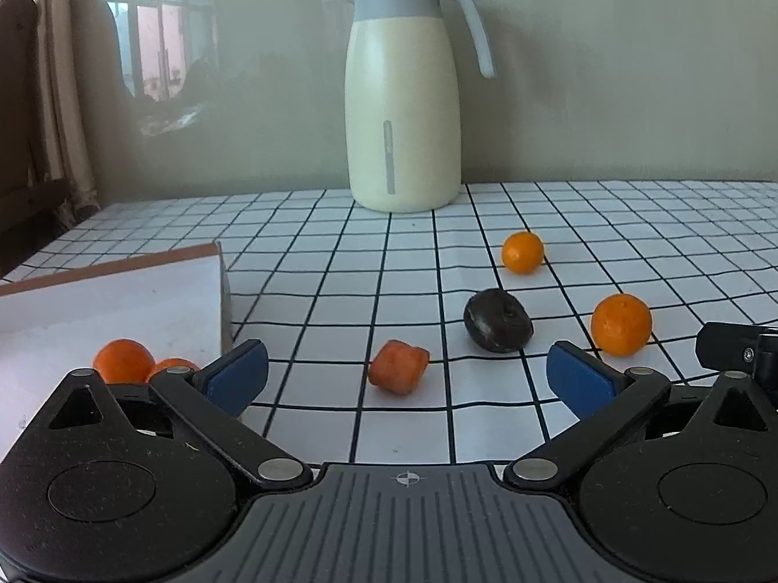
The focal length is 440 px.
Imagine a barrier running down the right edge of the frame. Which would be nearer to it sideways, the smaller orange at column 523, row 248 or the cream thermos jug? The smaller orange
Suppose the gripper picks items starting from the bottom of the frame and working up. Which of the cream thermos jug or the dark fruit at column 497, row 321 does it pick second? The cream thermos jug
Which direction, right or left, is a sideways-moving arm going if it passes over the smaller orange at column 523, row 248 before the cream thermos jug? Left
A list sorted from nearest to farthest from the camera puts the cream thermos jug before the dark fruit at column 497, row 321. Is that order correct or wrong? Wrong
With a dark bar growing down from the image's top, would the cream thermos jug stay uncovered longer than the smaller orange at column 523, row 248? No
